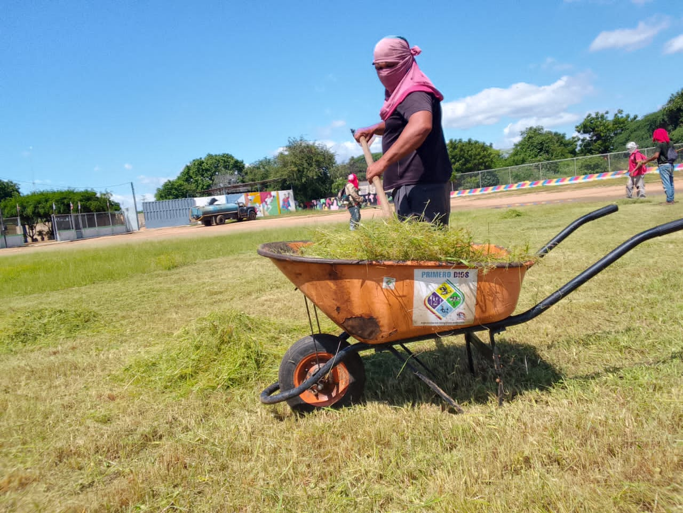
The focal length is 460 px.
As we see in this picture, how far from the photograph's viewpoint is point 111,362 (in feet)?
12.0

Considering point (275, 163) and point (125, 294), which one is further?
point (275, 163)

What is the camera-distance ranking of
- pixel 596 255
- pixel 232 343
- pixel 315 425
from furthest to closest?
pixel 596 255 > pixel 232 343 > pixel 315 425

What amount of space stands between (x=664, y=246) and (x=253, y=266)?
21.4 feet

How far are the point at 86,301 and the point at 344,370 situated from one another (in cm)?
529

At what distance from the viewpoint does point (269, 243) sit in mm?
2543

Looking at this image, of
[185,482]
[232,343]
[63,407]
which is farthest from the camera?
[232,343]

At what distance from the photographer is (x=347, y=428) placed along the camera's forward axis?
2.31 m

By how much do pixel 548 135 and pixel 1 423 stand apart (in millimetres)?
63164

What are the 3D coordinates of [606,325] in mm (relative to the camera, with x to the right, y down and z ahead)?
(2061, 532, 3588)

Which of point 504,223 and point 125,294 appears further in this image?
point 504,223

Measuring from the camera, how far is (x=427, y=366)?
124 inches

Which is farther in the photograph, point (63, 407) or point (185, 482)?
point (63, 407)

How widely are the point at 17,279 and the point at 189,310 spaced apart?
21.4 feet

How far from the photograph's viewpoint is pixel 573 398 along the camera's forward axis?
2410 mm

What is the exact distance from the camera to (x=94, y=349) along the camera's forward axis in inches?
159

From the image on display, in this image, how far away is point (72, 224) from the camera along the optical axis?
36.2m

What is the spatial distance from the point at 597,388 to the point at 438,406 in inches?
33.3

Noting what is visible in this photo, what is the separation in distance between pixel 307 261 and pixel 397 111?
1.24 m

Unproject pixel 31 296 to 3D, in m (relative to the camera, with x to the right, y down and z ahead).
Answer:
(-5.10, 0.65, 7.59)

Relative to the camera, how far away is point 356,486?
1.88m

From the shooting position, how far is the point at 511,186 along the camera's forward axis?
31.9 meters

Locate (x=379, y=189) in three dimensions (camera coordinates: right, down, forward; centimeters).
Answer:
(23, -41, 283)
